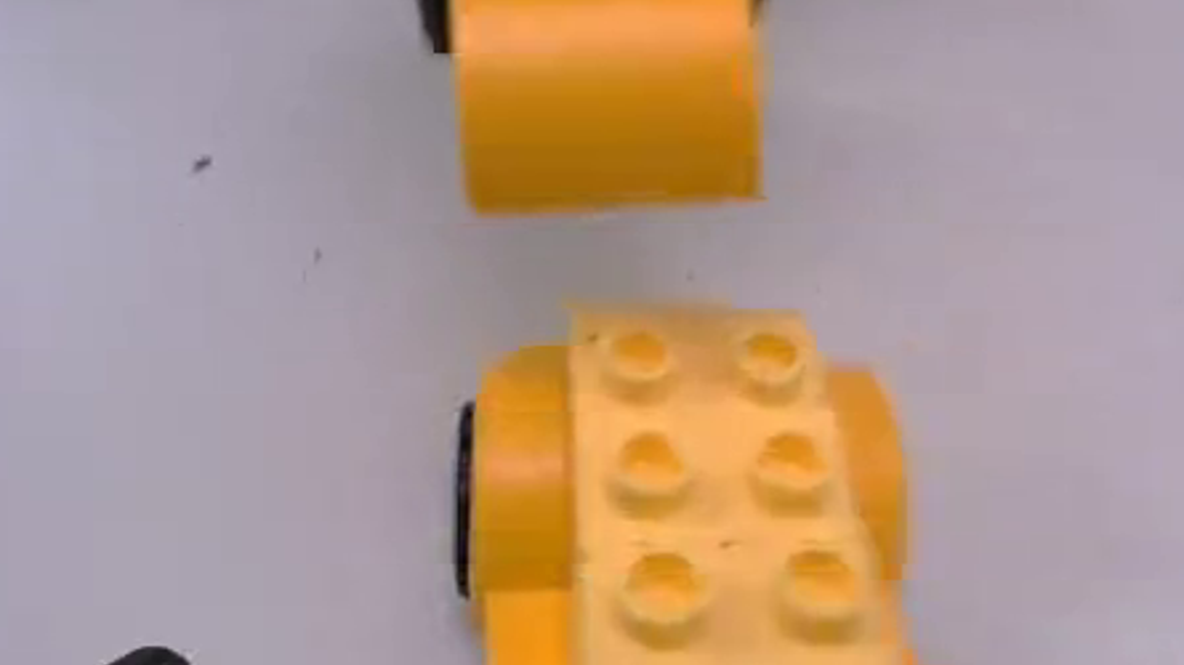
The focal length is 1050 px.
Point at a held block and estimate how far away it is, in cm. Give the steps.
Location: (605, 70)
Opposite edges: (452, 26), (757, 7)
Size in pixels = √((757 - 452)² + (26 - 7)²) = 306 px
True size ≈ 3.2 cm
Depth = focal length · true size / size in pixels = 1050 · 3.2 / 306 = 11.0 cm
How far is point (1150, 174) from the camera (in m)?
0.247
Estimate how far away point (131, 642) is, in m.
0.137
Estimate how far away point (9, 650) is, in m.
0.134
